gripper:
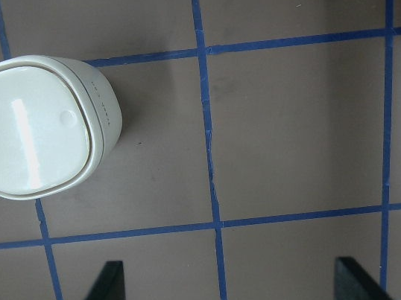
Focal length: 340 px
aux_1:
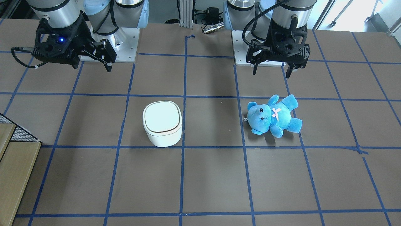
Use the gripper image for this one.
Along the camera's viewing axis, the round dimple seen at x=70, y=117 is 314 mm out.
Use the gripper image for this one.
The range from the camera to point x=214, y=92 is 445 mm.
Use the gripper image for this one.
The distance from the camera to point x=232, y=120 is 455 mm.
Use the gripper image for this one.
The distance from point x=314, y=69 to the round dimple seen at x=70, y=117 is 301 mm.
